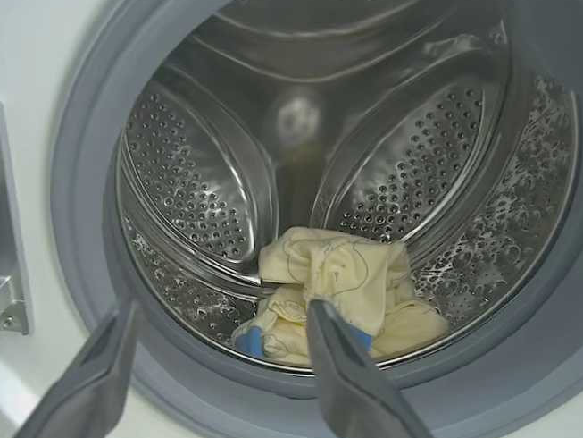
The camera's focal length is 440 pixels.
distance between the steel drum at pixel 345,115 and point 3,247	0.401 m.
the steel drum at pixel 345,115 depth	0.523 m.
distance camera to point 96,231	0.211 m.
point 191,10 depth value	0.172 m.
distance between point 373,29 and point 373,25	0.003 m.
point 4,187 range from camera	0.194 m.
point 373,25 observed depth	0.472 m.
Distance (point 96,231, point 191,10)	0.113 m.
